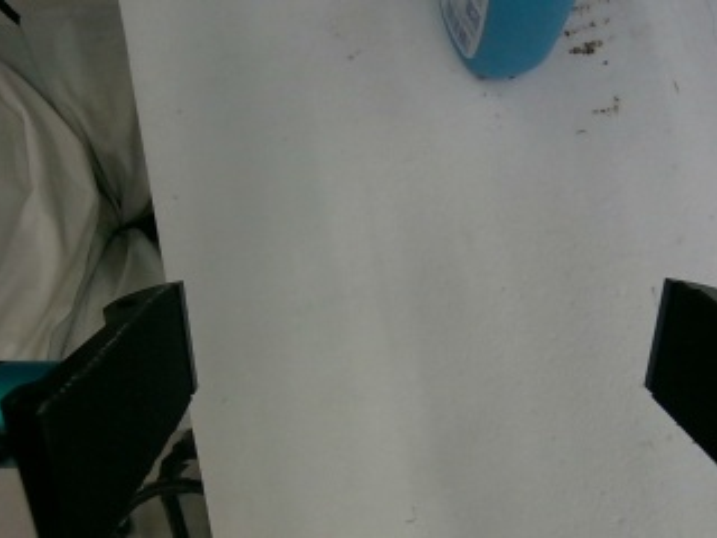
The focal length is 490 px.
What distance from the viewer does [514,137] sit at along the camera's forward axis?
0.804 feet

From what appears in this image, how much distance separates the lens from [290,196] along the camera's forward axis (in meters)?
0.255

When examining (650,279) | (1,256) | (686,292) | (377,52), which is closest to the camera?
(686,292)

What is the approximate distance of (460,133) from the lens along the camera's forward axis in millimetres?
248

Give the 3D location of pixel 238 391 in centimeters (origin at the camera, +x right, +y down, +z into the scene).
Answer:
(-6.1, 6.2, 25.0)

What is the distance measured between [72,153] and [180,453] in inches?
24.85

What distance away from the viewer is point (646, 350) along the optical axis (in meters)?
0.230

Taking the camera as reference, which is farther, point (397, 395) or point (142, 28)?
point (142, 28)

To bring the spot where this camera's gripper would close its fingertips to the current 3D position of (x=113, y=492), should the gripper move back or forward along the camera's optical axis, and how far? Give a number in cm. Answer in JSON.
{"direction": "back", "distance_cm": 4.1}

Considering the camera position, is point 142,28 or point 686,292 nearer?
point 686,292

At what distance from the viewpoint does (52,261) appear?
0.360 m

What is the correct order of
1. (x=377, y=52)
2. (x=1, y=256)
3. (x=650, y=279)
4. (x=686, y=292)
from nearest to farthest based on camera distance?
(x=686, y=292) → (x=650, y=279) → (x=377, y=52) → (x=1, y=256)

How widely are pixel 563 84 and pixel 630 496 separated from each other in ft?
0.667

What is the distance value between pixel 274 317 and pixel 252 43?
149 millimetres

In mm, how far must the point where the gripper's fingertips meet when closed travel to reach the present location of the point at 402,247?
136

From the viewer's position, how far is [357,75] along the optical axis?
0.257 meters

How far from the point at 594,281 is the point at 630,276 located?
0.017m

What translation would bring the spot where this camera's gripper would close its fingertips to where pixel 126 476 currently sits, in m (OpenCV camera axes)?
(-0.046, 0.026, -0.037)

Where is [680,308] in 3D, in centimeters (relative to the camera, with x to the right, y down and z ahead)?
(5.8, 0.7, 8.7)

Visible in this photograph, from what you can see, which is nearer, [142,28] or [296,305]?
[296,305]

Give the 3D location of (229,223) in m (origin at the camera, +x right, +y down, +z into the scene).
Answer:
(-0.068, -0.024, 0.258)

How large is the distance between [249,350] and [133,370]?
0.578ft

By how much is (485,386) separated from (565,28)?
0.187m

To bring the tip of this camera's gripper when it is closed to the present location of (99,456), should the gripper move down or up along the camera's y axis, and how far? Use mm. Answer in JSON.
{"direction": "down", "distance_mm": 20}

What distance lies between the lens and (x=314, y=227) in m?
0.253

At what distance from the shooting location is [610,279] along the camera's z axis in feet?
0.769

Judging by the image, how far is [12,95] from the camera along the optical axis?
1.189 ft
